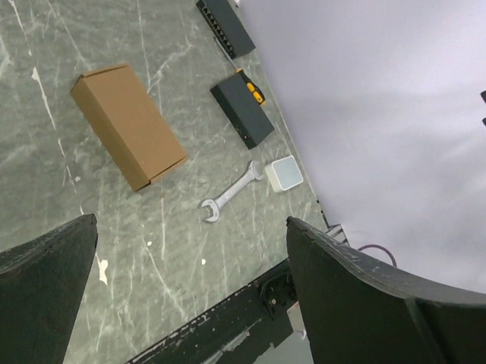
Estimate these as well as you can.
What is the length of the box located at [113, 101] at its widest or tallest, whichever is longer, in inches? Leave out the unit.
7.2
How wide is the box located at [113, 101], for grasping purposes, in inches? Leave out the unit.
4.0
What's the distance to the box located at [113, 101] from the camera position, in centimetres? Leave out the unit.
47.9
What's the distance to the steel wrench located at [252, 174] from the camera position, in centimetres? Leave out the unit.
70.8
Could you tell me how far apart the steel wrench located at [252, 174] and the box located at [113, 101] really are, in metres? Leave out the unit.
0.345
